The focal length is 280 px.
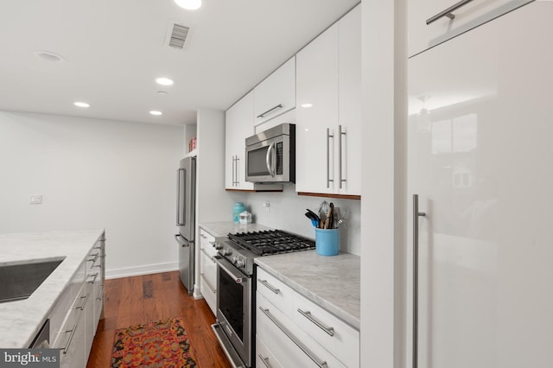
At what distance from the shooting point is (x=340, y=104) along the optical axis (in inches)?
63.7

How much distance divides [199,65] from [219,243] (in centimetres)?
147

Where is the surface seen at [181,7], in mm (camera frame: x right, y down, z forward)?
(-508, -941, 1508)

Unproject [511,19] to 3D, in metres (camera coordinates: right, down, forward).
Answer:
(0.52, -0.36, 0.62)

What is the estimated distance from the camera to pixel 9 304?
1.17 meters

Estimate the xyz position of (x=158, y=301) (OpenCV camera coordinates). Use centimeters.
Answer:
(-141, 141, 338)

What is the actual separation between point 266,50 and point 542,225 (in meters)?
1.88

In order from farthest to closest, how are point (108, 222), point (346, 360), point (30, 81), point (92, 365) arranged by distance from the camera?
point (108, 222)
point (30, 81)
point (92, 365)
point (346, 360)

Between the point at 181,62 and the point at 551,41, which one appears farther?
the point at 181,62

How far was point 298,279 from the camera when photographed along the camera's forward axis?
1.43m

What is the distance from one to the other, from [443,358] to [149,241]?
4475mm

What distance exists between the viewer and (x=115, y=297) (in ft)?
11.5

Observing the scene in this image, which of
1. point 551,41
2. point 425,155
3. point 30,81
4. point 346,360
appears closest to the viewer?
point 551,41

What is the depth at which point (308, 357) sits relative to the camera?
4.28 ft

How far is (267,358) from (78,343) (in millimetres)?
1172

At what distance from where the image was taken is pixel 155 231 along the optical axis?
4.50m

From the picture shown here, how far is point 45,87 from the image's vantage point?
2760 millimetres

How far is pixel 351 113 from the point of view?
1.53 metres

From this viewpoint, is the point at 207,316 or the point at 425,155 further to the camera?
the point at 207,316

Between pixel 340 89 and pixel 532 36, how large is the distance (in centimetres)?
107

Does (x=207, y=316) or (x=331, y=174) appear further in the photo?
(x=207, y=316)

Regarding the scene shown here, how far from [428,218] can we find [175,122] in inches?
166

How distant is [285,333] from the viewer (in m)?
1.48
